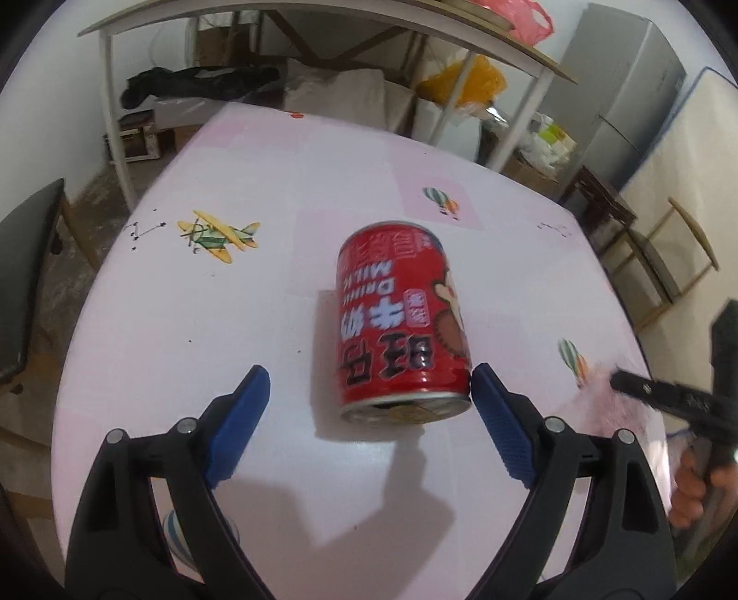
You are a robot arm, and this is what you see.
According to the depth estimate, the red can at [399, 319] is one hundred ten millimetres from the camera.
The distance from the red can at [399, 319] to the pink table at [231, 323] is one hundred five millimetres.
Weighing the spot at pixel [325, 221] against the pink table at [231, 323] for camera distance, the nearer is the pink table at [231, 323].
